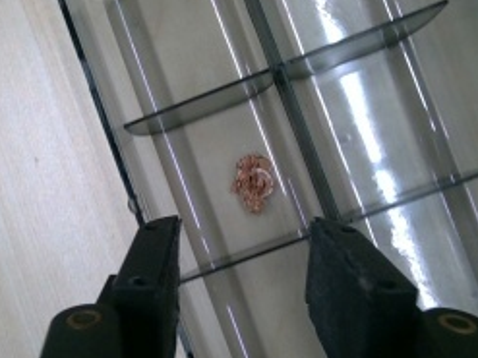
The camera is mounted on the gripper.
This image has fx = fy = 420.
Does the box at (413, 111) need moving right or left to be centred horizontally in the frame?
Left.
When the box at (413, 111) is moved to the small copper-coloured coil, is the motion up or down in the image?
Down.
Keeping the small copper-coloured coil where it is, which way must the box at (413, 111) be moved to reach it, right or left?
Left.
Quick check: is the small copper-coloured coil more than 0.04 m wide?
No.
